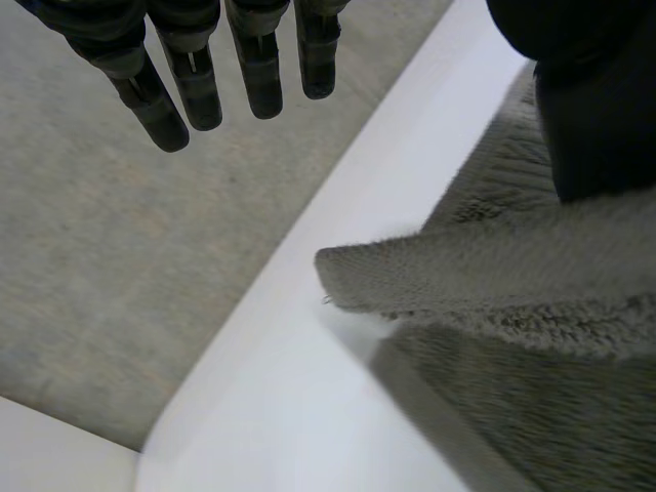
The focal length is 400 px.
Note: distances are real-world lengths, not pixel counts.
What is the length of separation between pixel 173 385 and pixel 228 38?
0.45 meters

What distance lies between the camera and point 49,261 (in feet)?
1.52

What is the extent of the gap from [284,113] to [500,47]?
0.27m

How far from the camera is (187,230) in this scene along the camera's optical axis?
50.8 centimetres

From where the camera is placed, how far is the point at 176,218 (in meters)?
0.50

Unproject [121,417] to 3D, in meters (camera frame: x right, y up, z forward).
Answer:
(-0.269, -0.219, 0.518)

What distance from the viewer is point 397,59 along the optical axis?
1.839 feet

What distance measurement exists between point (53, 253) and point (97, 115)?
0.552 feet

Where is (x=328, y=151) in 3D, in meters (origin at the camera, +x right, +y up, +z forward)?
(-0.001, 0.134, 0.550)

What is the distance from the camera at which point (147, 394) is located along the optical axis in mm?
523

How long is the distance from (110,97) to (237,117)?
14.4cm

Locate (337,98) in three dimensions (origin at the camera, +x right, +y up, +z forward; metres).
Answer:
(0.012, 0.204, 0.543)

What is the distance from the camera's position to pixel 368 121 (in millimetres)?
556

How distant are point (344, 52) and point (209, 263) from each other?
33.4 cm

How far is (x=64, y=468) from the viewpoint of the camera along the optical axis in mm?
427

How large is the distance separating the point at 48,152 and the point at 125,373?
0.28m

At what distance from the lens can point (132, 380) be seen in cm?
51.5

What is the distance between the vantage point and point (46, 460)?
16.61 inches
